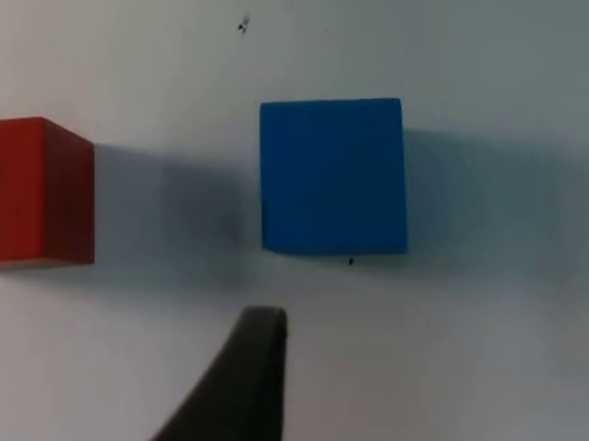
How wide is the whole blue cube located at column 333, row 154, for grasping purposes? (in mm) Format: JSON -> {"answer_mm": 48}
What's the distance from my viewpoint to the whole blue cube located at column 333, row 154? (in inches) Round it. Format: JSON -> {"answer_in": 11}
